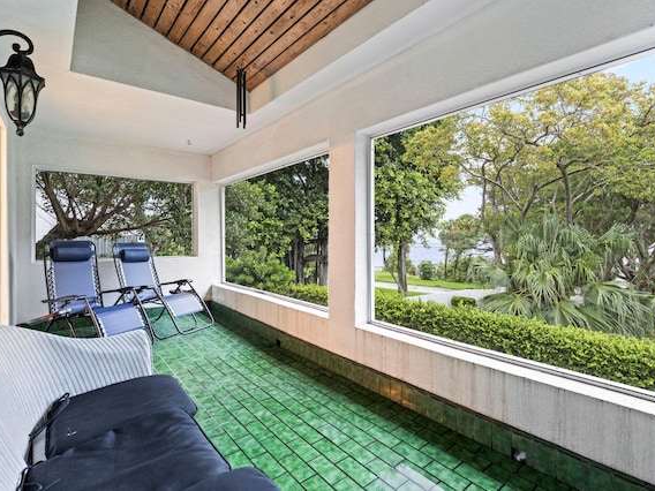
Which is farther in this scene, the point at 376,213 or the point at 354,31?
the point at 376,213

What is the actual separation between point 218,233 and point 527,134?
5362 millimetres

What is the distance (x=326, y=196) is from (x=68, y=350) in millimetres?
2720

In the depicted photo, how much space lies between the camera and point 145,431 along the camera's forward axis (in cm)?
162

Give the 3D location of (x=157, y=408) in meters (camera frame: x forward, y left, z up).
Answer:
(1.78, 0.85, -0.82)

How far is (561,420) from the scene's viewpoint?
1941 millimetres

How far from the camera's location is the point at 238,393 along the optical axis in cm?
307

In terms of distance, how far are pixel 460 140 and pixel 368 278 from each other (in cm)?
148

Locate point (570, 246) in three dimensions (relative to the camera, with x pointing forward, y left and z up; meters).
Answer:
(2.13, -1.50, 0.00)

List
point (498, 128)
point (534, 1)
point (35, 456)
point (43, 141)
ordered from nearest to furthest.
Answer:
point (35, 456) → point (534, 1) → point (498, 128) → point (43, 141)

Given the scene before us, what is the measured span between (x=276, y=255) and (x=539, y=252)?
353 cm

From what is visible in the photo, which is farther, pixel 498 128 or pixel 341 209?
pixel 341 209

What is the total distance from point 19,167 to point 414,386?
5.68 meters

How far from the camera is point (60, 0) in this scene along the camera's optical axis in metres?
2.28

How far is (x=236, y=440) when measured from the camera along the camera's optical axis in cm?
238

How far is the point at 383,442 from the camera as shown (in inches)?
91.9

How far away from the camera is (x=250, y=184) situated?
230 inches

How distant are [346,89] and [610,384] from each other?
2.97 m

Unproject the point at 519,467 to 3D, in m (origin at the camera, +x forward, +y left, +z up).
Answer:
(2.08, -1.15, -1.33)

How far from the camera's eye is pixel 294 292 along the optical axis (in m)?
4.60

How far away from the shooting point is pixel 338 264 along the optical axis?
3.49 metres

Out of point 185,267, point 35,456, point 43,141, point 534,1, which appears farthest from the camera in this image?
point 185,267

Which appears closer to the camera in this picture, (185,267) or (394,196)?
(394,196)
